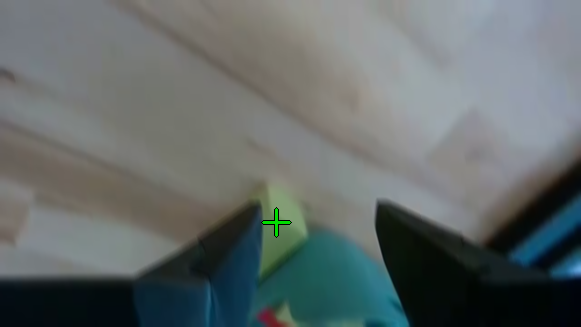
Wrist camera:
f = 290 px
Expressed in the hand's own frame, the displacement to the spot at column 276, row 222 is 0.020 meters left, 0.032 meters down and 0.045 meters forward.
